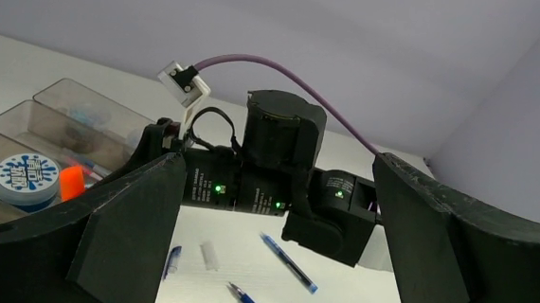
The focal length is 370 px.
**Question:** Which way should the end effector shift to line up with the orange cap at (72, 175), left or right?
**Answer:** Left.

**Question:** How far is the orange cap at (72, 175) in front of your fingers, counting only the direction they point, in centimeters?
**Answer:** 9.4 centimeters.

